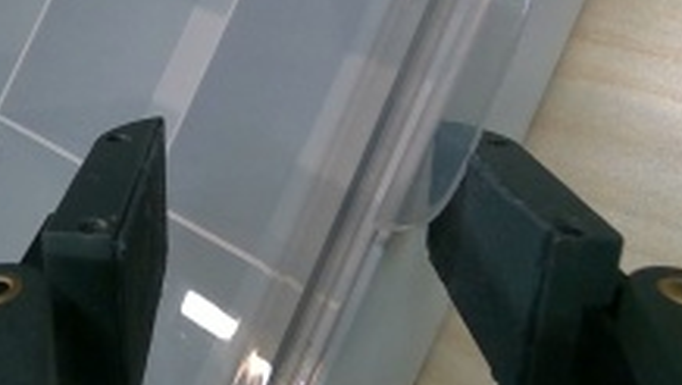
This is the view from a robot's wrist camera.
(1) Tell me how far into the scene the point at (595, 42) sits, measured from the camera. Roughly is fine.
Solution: ~18cm
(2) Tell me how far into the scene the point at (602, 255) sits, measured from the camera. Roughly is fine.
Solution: ~7cm
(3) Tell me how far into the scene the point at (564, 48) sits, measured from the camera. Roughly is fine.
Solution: ~18cm
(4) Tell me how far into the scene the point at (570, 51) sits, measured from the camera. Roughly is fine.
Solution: ~18cm
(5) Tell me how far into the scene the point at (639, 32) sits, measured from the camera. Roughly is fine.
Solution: ~17cm
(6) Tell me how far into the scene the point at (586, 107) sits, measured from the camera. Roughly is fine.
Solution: ~17cm
